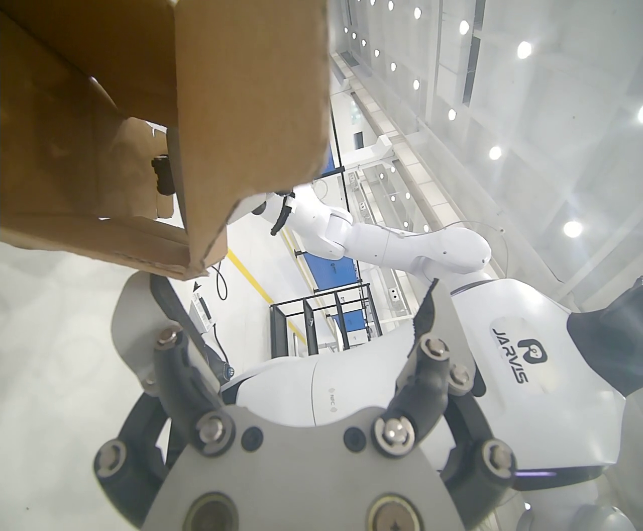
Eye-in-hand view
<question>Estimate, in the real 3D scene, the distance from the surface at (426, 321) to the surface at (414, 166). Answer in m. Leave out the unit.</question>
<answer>6.15</answer>
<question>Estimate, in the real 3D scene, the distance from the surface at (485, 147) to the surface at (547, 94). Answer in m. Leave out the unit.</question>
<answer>1.21</answer>
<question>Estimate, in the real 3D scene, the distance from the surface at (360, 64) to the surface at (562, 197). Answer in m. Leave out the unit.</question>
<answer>5.64</answer>
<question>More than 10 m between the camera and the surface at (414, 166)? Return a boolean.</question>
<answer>false</answer>
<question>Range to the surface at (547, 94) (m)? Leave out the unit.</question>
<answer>2.71</answer>
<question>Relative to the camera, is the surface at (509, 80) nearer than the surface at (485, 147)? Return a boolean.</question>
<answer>true</answer>
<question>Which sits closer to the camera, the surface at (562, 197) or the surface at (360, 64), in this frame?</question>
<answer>surface at (562, 197)</answer>
